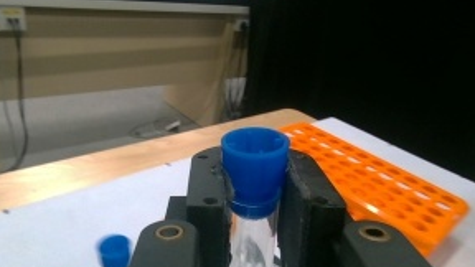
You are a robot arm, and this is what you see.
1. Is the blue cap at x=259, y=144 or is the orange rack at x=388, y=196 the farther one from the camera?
the orange rack
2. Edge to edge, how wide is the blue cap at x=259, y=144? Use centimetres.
1.6 centimetres
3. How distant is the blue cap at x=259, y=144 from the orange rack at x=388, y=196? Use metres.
0.341 metres
